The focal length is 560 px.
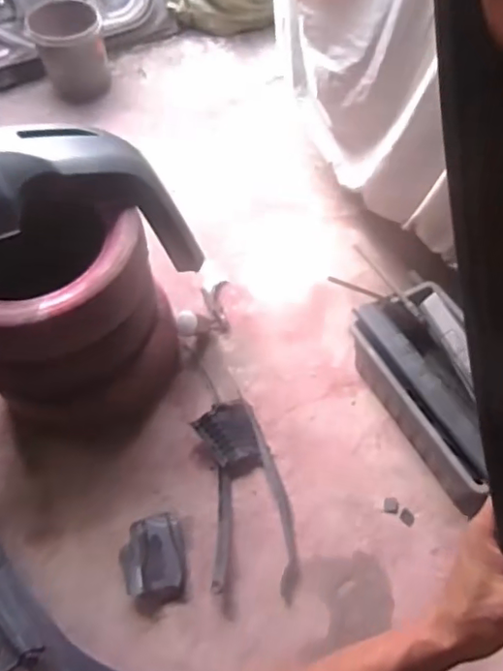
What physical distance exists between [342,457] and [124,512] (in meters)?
0.62

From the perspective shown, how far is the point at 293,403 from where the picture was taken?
169.2 centimetres

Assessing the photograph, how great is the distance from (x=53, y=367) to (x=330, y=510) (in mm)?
838

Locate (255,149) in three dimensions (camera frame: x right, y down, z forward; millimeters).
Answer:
(18, -750, 2217)

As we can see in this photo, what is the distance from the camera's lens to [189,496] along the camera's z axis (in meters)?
1.55

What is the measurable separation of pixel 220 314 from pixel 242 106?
109.7 cm

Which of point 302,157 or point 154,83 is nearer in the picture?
point 302,157

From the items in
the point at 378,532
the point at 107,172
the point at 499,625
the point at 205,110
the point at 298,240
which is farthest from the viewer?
the point at 205,110

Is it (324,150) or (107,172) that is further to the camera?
(324,150)

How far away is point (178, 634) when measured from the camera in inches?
54.08

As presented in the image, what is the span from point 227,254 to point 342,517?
3.150ft

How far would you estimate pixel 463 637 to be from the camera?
0.42 metres

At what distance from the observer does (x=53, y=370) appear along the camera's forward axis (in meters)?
1.49

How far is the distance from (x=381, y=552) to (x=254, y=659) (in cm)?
41.6

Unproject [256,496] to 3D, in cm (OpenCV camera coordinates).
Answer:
(1.6, 43.6, 152.2)

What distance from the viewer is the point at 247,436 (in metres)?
1.59

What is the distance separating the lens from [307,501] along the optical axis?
1542 millimetres

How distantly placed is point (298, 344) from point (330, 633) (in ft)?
2.64

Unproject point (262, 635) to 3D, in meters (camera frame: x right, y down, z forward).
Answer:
(0.029, 0.732, 1.379)

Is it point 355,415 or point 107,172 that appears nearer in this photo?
point 107,172

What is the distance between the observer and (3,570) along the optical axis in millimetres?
1416

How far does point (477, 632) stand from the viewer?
1.364ft

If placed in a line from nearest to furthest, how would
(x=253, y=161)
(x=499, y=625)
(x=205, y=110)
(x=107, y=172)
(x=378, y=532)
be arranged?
(x=499, y=625) → (x=107, y=172) → (x=378, y=532) → (x=253, y=161) → (x=205, y=110)
